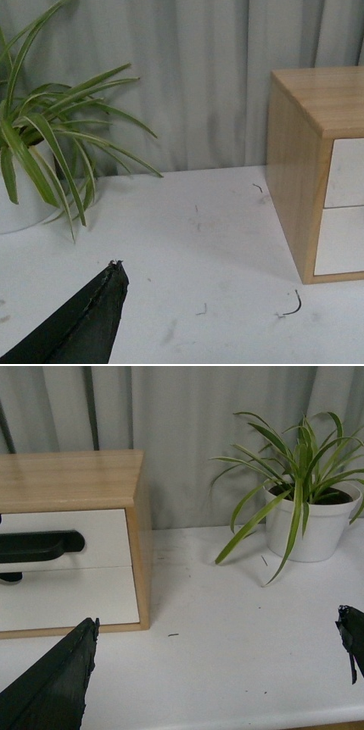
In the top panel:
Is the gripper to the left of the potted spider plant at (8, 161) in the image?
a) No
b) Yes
a
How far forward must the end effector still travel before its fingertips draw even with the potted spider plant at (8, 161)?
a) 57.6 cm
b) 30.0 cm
b
